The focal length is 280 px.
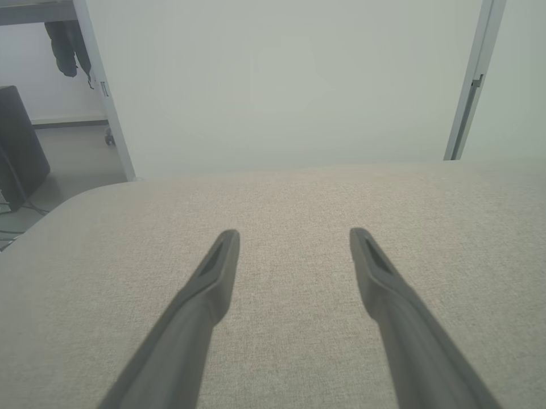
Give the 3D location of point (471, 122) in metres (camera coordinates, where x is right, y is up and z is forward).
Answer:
(0.623, 0.258, 0.825)

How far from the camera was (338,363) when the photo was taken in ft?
0.662

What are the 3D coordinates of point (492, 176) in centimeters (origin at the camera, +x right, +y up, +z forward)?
(37.8, 4.9, 44.6)

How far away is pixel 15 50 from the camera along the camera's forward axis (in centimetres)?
251.4

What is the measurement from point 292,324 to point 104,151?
228.7 cm

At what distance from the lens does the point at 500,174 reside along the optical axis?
17.93 inches

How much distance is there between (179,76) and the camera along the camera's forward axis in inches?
29.59

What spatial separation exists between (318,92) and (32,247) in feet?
2.278

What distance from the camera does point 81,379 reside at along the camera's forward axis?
8.13 inches

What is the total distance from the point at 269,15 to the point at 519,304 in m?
0.752

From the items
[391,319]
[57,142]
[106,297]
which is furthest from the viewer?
[57,142]

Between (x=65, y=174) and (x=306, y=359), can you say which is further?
(x=65, y=174)

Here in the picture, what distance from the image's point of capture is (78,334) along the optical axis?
239 millimetres

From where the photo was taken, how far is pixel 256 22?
694 millimetres

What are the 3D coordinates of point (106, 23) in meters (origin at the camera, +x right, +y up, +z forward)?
(-0.390, 0.427, 0.691)

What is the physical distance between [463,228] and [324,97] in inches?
22.71

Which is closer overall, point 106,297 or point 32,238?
point 106,297

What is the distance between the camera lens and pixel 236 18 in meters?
0.690

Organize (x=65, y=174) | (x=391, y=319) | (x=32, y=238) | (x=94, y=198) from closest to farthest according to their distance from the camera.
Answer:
(x=391, y=319)
(x=32, y=238)
(x=94, y=198)
(x=65, y=174)

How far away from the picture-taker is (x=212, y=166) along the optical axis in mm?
877

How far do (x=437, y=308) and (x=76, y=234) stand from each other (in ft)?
1.403

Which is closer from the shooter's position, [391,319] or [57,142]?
[391,319]

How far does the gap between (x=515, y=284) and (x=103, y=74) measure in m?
0.925
